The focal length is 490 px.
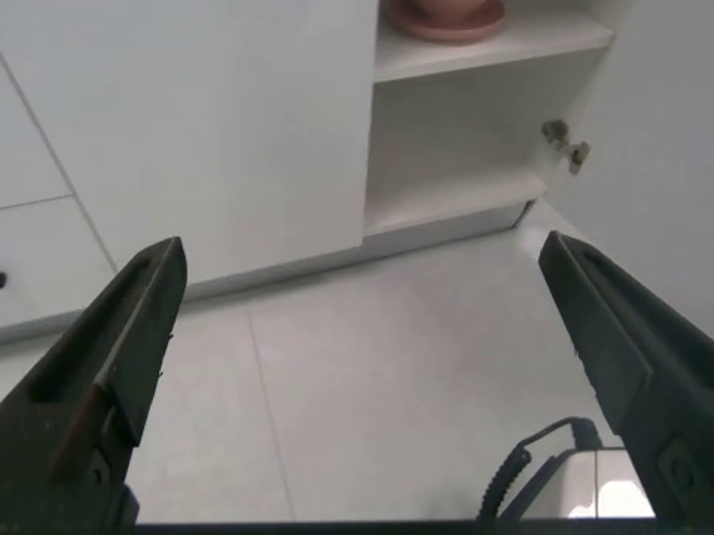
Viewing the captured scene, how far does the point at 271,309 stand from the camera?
2.764 feet

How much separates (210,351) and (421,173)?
0.50 meters

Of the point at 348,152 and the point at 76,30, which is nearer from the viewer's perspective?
the point at 76,30

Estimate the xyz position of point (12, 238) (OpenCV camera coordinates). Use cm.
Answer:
(-42.5, -3.6, 57.3)

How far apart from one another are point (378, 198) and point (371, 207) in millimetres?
25

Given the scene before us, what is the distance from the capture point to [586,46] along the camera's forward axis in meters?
0.71

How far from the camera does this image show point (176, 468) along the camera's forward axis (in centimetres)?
66.2

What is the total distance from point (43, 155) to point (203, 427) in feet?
1.39

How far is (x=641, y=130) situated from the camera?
722 millimetres

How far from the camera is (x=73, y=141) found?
1.673 ft

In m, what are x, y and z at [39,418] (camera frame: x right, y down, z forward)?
(-0.049, 0.023, 0.071)

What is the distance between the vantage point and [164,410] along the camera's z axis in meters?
0.71

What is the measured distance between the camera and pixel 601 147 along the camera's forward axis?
78.7cm

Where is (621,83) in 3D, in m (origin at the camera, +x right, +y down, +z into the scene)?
(0.385, -0.269, 0.730)

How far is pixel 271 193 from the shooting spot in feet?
2.17

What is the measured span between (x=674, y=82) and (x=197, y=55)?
61.1cm

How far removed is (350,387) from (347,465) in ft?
0.40

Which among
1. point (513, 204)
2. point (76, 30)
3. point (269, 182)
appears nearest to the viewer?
point (76, 30)

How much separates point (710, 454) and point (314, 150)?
1.958 feet

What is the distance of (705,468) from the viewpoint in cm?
7.5

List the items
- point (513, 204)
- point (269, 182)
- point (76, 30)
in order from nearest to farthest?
point (76, 30)
point (269, 182)
point (513, 204)

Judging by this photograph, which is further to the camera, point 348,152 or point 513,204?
point 513,204

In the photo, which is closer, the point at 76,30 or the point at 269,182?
the point at 76,30
